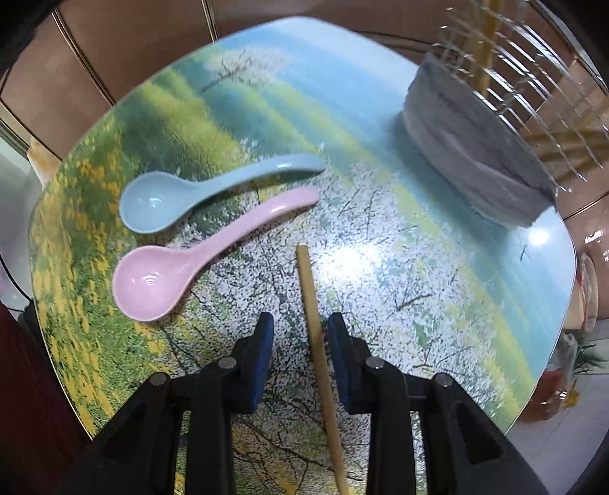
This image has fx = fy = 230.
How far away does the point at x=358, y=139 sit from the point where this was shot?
6.6 in
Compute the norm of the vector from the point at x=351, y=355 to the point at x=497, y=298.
5.8 in
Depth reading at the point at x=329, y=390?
4.9 in
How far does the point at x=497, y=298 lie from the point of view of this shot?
5.3 in
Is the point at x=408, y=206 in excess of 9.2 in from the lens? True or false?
false
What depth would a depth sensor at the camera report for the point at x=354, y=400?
2.5 in
